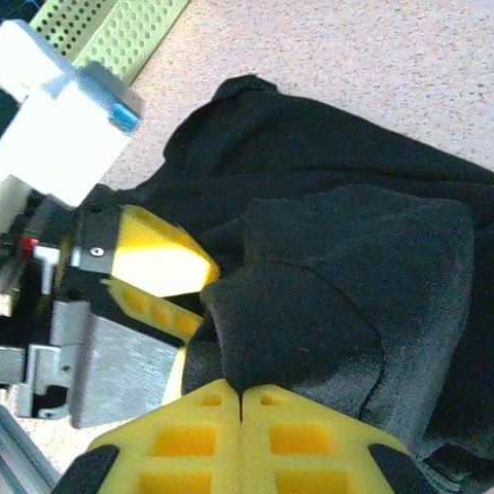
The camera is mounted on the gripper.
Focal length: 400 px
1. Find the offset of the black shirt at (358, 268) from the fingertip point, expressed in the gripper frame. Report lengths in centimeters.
right: 3.8 centimetres, up: 1.0 centimetres and forward: 4.6 centimetres
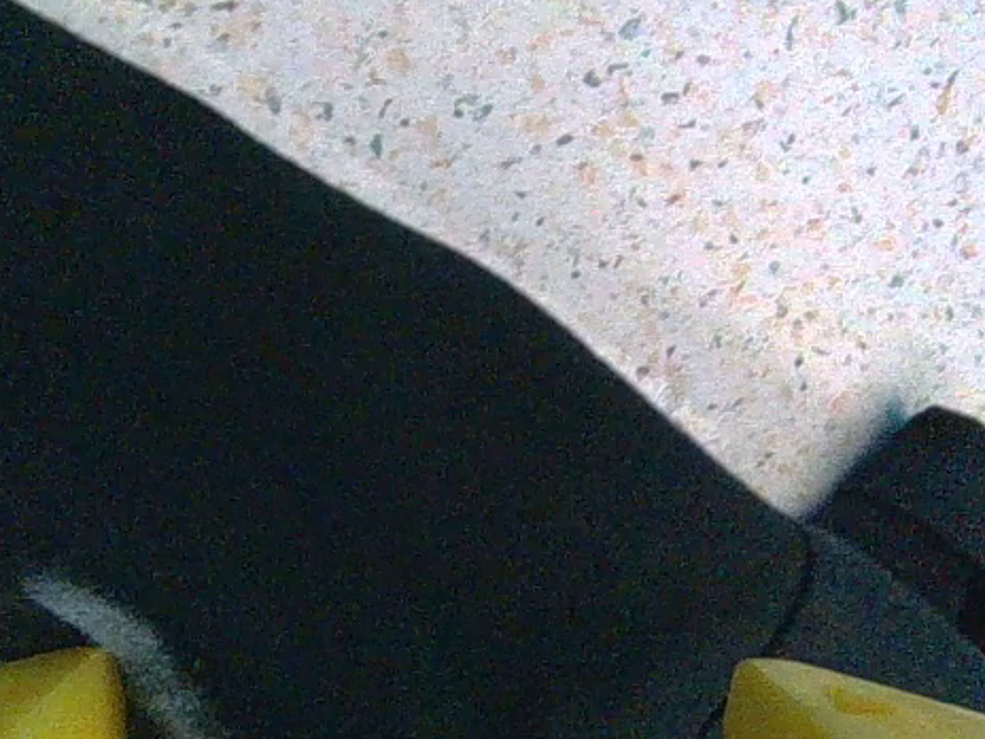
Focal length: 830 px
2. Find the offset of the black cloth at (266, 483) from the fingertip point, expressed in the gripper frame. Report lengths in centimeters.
left: 2.4 centimetres, up: 0.3 centimetres and forward: 4.0 centimetres
